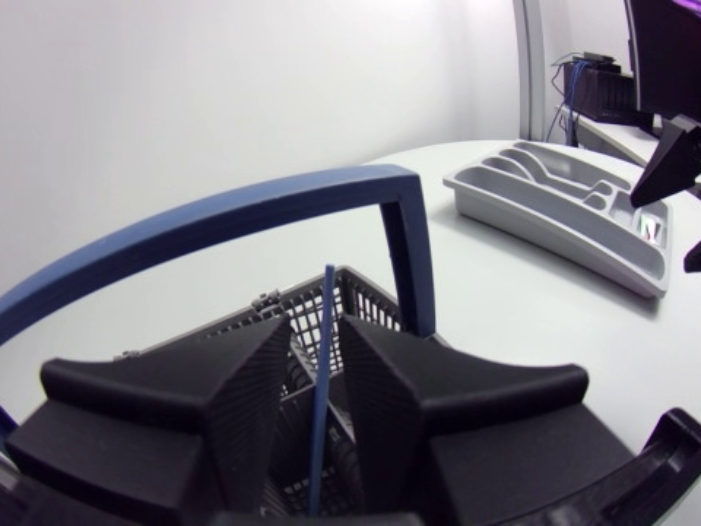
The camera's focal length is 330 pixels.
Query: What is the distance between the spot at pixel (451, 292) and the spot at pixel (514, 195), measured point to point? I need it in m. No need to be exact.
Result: About 0.22 metres, straight-line.
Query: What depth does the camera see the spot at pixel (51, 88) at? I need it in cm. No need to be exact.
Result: The spot at pixel (51, 88) sits about 29 centimetres away.
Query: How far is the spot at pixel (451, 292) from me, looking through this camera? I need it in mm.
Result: That's 356 millimetres.
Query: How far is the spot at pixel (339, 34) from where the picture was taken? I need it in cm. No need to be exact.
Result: The depth is 56 centimetres.
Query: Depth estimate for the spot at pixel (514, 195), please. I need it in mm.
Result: The spot at pixel (514, 195) sits about 458 millimetres away.
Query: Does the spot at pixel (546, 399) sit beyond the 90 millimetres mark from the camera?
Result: nope
